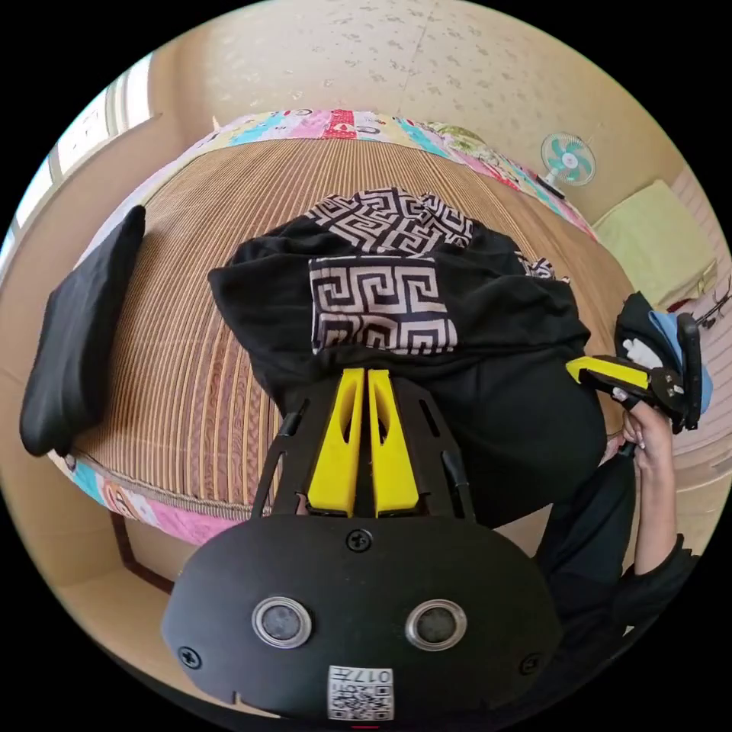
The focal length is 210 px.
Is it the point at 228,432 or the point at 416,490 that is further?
the point at 228,432

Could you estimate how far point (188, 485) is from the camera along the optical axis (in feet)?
0.42

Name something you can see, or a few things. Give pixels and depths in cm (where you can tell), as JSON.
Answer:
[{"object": "black long sleeve", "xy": [427, 328]}, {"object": "fan", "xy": [568, 158]}, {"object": "striped mat", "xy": [191, 366], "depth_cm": 16.2}]

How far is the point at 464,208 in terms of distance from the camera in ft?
1.06

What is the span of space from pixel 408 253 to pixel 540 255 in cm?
36.1

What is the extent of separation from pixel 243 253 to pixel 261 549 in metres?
0.25

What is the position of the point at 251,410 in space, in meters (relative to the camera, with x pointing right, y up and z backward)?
(-0.096, -0.030, -0.160)

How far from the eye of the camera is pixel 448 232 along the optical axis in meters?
0.26

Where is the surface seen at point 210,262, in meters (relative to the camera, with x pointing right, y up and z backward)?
(-0.194, 0.137, -0.201)

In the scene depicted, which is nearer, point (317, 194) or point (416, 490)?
point (416, 490)

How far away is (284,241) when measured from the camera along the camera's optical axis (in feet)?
0.62

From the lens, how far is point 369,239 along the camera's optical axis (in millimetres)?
221

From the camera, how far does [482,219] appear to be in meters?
0.32

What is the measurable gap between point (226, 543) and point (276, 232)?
0.27 meters

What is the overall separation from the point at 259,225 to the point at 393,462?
0.33 meters

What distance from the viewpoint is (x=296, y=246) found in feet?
0.63

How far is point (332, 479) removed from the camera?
67mm

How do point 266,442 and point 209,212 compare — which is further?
point 209,212
